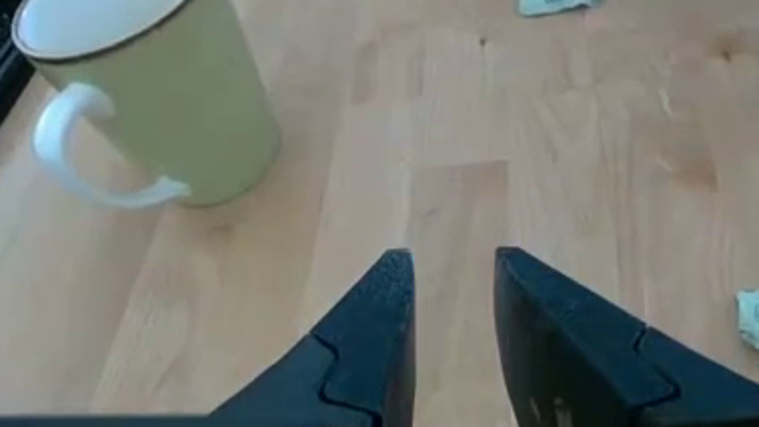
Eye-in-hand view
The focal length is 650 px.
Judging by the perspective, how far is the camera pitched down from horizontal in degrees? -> 52°
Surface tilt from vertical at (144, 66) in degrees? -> 4°
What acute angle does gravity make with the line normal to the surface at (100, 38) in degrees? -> 6°
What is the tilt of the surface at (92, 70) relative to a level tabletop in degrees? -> 88°
